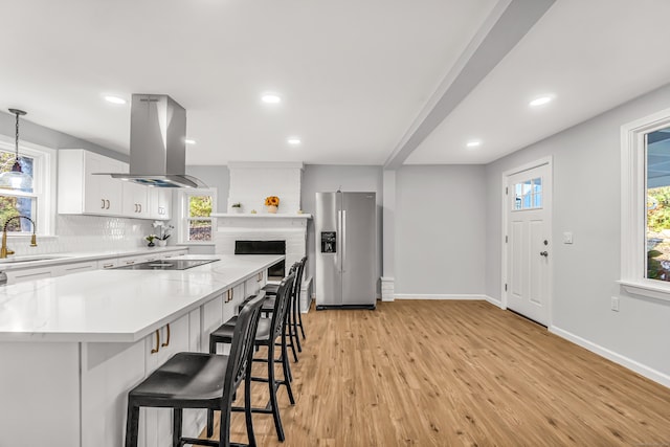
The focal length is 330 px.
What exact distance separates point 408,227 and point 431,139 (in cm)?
198

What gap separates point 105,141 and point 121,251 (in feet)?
5.08

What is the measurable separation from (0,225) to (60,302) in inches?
125

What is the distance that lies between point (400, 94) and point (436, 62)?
578 millimetres

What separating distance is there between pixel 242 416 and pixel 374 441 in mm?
883

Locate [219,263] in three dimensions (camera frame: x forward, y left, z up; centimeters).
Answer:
(303, 105, -36)

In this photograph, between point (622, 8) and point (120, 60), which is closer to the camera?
point (622, 8)

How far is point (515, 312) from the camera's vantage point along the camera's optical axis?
490 centimetres

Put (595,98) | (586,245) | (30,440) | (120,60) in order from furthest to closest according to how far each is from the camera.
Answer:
(586,245)
(595,98)
(120,60)
(30,440)

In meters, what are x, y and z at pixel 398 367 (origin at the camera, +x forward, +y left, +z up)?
(2.96, -0.56, -1.28)

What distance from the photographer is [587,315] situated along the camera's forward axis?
345cm

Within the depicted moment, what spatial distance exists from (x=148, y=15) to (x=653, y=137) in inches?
155

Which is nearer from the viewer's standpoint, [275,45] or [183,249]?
[275,45]

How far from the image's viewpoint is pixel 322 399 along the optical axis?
2400mm

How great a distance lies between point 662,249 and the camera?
279cm

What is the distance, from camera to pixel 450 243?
5855 mm

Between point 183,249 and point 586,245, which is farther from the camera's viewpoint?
point 183,249

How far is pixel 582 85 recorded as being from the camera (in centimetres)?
265

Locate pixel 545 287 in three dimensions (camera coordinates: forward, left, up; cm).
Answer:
(418, -264, -80)

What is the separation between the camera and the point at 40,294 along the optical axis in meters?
1.57

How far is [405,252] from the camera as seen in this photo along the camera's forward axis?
5.89 metres

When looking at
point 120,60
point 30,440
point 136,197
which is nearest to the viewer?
point 30,440

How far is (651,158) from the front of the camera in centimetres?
289
